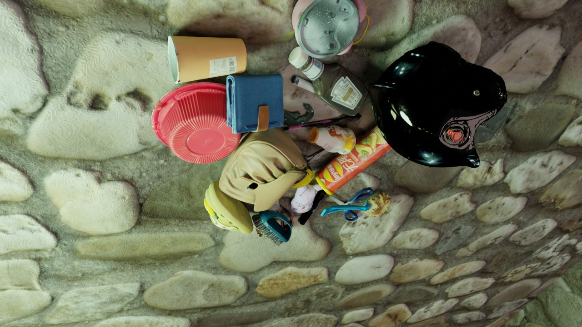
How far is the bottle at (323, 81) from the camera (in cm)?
84.2
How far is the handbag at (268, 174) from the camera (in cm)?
88.8
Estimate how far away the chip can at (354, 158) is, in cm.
102.2
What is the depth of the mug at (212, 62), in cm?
71.6
